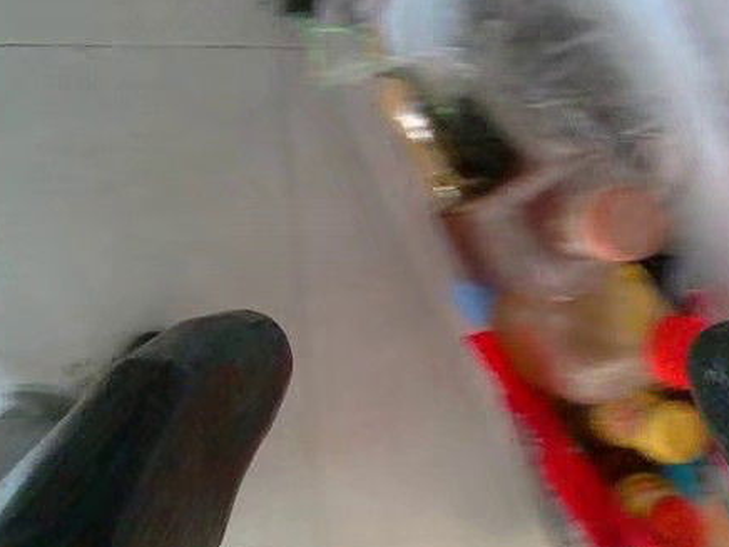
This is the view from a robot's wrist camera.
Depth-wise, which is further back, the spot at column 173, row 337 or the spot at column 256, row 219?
the spot at column 256, row 219
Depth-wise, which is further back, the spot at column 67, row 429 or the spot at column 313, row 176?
the spot at column 313, row 176
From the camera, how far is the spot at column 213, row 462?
3.1 inches
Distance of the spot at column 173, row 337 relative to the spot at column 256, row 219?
21.9 inches
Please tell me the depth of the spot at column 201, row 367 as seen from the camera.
3.1 inches
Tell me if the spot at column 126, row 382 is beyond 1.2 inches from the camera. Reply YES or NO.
YES
